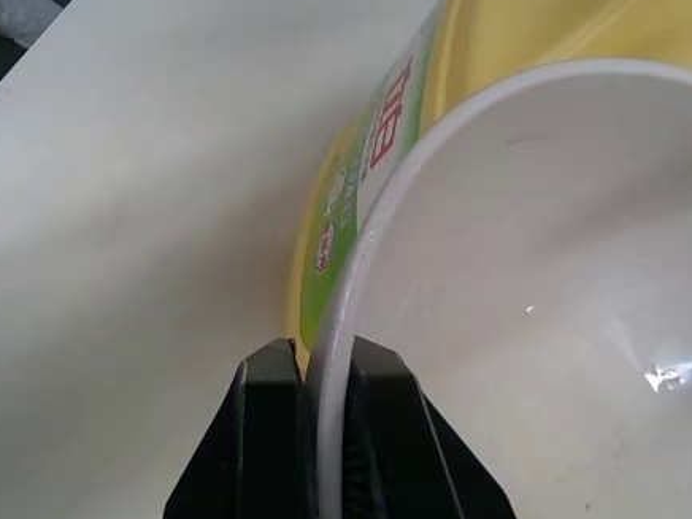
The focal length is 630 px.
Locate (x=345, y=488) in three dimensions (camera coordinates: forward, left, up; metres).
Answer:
(0.073, 0.000, -0.027)

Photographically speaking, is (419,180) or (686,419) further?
(686,419)

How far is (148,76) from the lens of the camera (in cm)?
31.5

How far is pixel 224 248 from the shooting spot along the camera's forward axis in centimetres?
29.5

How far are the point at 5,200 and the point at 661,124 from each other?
0.245 metres

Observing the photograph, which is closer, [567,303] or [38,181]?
[567,303]

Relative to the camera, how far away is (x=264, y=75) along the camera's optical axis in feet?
1.148

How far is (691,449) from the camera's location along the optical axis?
0.480 ft

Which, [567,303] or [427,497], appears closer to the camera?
[427,497]

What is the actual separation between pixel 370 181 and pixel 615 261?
10.1cm

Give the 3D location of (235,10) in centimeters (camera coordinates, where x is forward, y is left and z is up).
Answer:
(36.0, 6.3, 14.1)

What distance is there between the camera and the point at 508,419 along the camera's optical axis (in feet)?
0.461

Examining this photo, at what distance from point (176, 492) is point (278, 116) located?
0.983 ft

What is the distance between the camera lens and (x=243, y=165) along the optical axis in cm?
32.0

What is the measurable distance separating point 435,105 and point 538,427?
10.6 centimetres

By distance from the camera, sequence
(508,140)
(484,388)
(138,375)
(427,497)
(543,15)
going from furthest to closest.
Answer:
1. (138,375)
2. (543,15)
3. (484,388)
4. (508,140)
5. (427,497)

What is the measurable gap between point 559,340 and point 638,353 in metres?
0.019

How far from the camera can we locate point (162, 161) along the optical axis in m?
0.299

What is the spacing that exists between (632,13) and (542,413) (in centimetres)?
11.1

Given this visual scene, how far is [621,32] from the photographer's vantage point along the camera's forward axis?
0.178 m

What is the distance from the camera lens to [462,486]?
2.62 inches

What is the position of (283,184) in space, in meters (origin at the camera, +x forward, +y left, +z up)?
(0.324, 0.033, 0.038)

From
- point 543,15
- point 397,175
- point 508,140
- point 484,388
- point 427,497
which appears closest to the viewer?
point 427,497
